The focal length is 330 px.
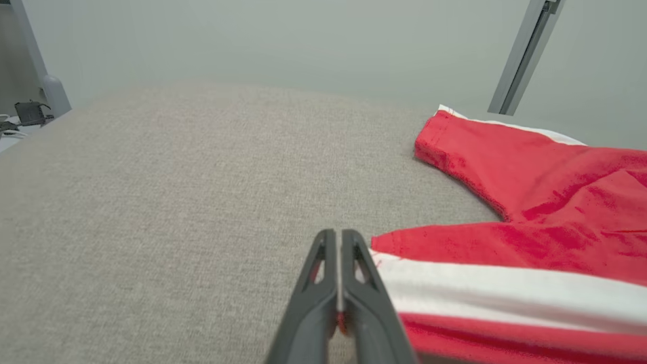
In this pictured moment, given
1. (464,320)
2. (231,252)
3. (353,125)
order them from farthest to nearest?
(353,125)
(231,252)
(464,320)

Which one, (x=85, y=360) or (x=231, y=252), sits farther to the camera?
(x=231, y=252)

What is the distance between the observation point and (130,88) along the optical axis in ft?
1.311

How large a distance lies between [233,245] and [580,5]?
2.230 ft

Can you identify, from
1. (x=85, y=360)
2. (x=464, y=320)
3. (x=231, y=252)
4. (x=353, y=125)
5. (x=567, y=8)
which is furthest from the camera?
(x=567, y=8)

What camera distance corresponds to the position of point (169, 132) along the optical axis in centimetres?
30.8

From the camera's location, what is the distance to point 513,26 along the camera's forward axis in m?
0.566

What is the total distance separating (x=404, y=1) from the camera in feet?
1.827

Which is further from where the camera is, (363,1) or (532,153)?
(363,1)

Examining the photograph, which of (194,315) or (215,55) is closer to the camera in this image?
(194,315)

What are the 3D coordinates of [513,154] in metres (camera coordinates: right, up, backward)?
(0.161, 0.024, -0.276)

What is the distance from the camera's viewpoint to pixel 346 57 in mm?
622

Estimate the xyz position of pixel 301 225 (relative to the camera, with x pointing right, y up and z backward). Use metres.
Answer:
(-0.015, -0.028, -0.215)

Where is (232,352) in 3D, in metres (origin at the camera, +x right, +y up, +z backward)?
(-0.042, -0.078, -0.152)

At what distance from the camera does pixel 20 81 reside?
1.203 meters

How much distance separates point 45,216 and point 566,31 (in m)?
0.755

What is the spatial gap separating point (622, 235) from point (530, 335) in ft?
0.522

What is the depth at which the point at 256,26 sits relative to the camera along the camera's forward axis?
602 mm

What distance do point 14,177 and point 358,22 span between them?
519 mm

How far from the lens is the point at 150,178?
0.818ft

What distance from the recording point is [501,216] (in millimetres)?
230

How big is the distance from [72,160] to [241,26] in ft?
1.401

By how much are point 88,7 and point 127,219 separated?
588mm
